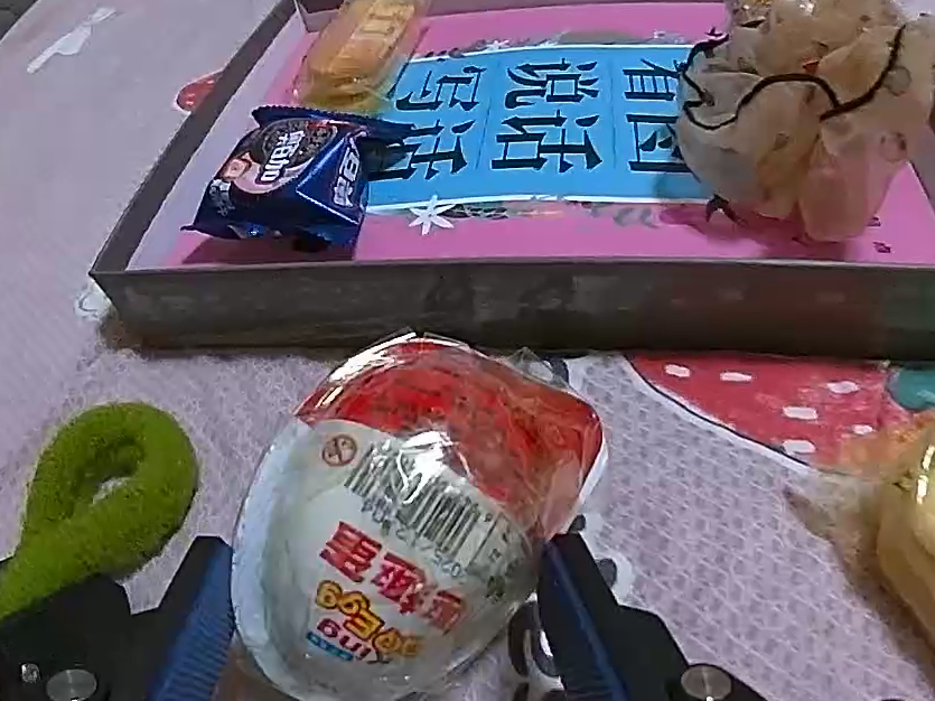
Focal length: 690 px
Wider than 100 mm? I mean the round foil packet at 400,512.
No
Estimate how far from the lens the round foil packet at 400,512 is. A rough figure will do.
100 mm
